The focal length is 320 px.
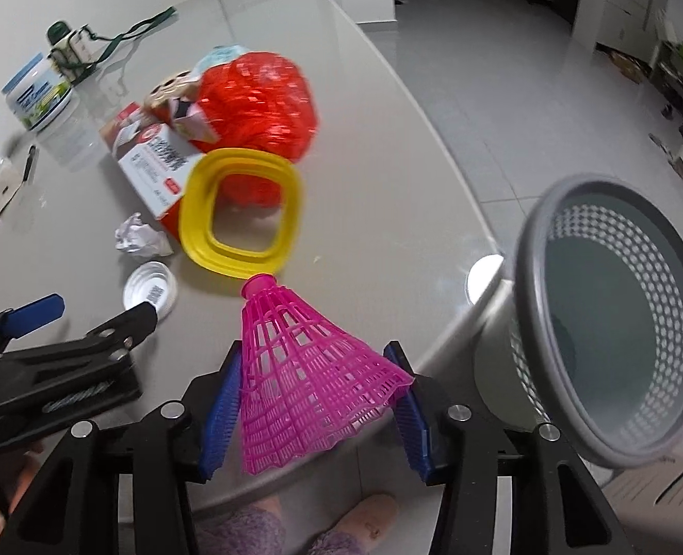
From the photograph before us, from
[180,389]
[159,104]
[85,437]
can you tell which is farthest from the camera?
[159,104]

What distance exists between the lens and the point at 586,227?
0.273 metres

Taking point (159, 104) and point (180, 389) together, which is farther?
point (159, 104)

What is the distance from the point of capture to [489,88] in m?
1.374

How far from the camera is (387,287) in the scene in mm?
177

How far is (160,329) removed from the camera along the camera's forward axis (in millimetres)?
179

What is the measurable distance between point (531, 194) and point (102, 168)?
130.9 cm

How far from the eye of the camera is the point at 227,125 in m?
0.180

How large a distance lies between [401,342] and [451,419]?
0.090m

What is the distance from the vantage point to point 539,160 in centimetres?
113.5

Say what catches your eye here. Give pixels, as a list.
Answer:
- grey perforated waste basket (623, 318)
- pink plastic shuttlecock (301, 380)

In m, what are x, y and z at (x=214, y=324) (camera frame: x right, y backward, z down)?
(-0.075, -0.177, 0.028)

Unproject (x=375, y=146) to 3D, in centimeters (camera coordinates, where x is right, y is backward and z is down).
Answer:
(2.7, -22.3, -9.8)

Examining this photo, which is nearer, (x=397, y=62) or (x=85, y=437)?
(x=85, y=437)

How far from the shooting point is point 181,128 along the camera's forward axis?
6.97 inches

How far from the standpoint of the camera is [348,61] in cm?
28.8

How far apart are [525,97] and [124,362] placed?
1.959 m

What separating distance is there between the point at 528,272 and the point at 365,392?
16.7cm
